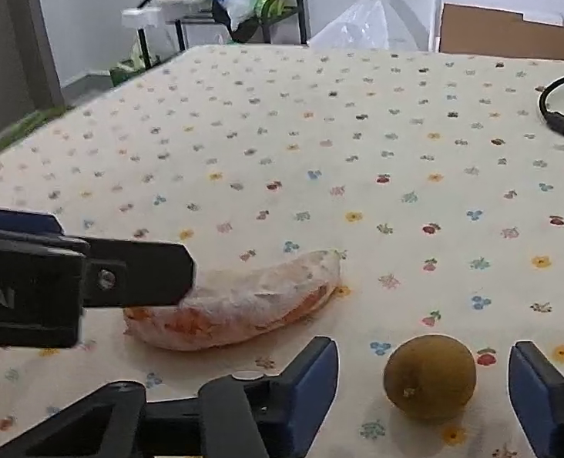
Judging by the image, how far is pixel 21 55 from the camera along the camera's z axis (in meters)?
2.533

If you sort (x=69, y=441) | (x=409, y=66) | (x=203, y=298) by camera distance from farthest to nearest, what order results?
1. (x=409, y=66)
2. (x=203, y=298)
3. (x=69, y=441)

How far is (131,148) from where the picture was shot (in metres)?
0.373

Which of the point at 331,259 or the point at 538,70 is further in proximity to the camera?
the point at 538,70

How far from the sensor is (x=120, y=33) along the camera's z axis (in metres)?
2.445

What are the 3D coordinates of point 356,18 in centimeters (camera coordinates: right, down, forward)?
(19.5, -60.4, 156.5)

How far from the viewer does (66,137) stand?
1.347 ft

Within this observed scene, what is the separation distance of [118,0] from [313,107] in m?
2.292

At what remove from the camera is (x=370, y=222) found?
10.25 inches

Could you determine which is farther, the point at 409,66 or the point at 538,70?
the point at 409,66

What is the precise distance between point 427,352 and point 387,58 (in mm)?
329

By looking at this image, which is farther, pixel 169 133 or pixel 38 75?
pixel 38 75

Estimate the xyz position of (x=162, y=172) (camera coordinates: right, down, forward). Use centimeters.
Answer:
(-7.1, -3.2, 33.4)

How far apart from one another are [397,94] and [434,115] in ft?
0.141

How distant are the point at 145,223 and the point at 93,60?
2638 millimetres

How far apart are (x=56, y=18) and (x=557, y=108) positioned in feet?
9.004

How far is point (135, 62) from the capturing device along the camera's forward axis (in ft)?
7.158

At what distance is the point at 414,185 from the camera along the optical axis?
0.278 meters

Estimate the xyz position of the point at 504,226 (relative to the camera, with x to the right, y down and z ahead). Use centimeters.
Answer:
(9.7, -0.1, 23.8)

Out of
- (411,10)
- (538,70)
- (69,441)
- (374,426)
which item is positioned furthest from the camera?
(411,10)

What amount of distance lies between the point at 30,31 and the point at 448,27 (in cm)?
195.1

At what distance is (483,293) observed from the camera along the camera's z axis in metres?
0.209

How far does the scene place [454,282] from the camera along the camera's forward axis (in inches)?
8.54
